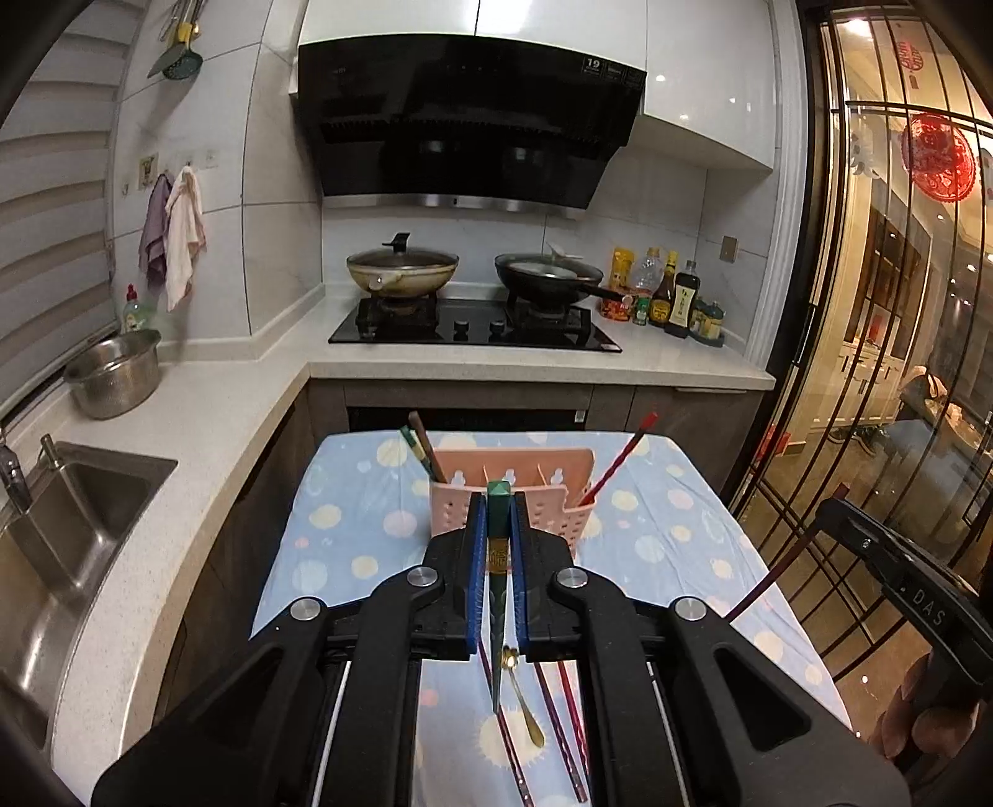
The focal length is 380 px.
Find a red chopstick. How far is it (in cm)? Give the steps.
Location: (646, 427)
Edges: (582, 505), (656, 412)
Size in the image = √((656 - 582)² + (505 - 412)²) = 119 px
Actual size ≈ 13.4 cm
Distance = focal length · actual size / size in the image = 380 · 13.4 / 119 = 42.8 cm
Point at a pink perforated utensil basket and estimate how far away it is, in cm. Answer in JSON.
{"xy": [550, 508], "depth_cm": 39.1}
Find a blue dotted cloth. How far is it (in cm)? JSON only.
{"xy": [660, 533], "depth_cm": 50.8}
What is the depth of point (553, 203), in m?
1.15
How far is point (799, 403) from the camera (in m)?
0.95
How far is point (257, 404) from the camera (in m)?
0.59
